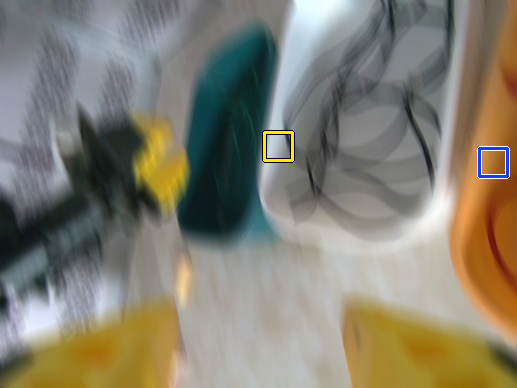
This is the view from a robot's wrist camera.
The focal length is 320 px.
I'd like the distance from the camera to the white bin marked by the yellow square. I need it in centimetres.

30.6 cm

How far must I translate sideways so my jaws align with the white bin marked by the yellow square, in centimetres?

1.9 cm to the right

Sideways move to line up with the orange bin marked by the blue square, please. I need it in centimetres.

13.0 cm to the right

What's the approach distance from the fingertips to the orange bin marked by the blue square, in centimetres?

9.7 cm

